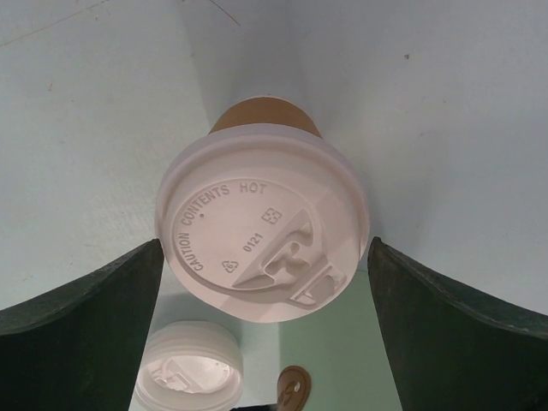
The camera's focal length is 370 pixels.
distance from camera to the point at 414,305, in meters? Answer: around 0.102 m
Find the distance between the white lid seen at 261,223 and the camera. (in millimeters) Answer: around 141 mm
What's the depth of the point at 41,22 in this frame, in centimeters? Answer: around 19.0 cm
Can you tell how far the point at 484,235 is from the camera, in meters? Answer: around 0.272 m
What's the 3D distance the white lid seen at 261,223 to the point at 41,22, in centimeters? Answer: around 16.4 cm
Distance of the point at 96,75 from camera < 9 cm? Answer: no
